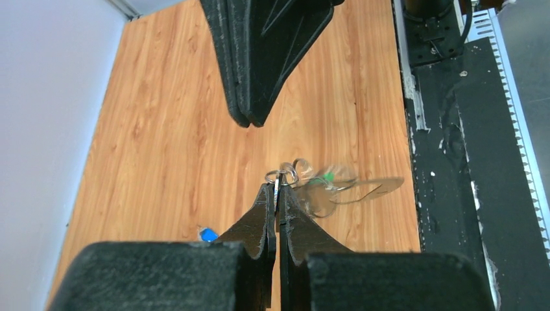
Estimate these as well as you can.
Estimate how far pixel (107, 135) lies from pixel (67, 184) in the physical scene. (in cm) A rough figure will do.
Approximately 14cm.

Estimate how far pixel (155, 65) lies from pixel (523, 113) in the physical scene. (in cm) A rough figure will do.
Approximately 71cm.

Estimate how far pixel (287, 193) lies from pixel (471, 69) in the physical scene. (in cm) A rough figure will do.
Approximately 39cm.

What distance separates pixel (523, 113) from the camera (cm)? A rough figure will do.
Approximately 34cm.

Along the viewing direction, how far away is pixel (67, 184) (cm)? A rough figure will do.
Approximately 65cm.

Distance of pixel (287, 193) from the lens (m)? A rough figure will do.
Approximately 0.13m.

